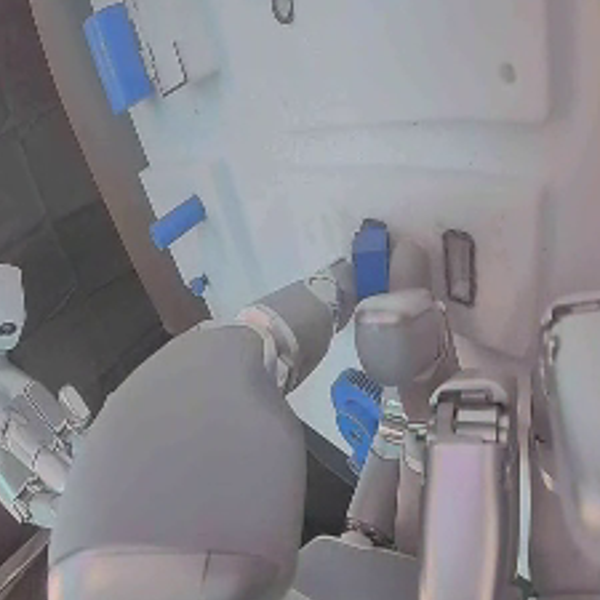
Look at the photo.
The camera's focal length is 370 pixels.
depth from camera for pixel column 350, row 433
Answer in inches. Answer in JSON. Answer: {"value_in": 9.1}
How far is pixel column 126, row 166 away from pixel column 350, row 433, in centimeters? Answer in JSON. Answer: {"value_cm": 35.9}
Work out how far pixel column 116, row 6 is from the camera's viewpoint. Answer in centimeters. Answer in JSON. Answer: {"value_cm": 20.5}
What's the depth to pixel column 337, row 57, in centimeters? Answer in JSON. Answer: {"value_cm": 11.1}
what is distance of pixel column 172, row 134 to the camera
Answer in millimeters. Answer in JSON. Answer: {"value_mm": 253}
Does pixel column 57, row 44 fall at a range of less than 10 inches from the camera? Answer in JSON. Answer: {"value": false}
